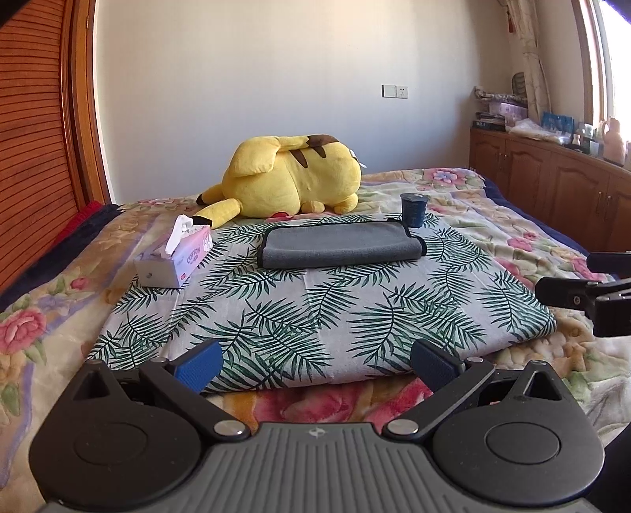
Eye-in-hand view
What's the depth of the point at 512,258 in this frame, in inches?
20.8 inches
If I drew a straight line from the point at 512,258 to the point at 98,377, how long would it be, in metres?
0.670 metres
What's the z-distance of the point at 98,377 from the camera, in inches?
2.9 inches
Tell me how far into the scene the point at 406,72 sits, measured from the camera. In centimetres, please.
144.4 centimetres
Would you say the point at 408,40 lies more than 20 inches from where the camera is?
yep
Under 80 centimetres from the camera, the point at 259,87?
nope
